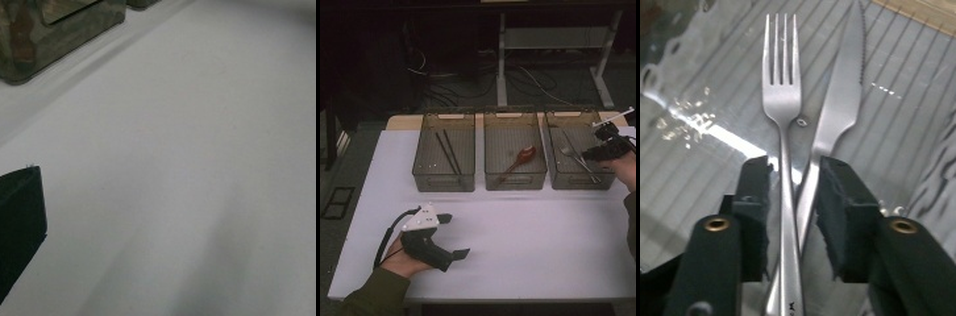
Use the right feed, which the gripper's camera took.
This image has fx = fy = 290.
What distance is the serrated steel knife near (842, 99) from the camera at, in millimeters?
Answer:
178 millimeters
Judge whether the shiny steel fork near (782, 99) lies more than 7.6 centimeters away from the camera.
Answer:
yes
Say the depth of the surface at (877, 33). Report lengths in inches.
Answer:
7.9 inches
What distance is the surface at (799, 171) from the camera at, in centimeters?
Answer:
16.4 centimeters
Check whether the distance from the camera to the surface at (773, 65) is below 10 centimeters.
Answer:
no
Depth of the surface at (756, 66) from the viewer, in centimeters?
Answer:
18.2 centimeters
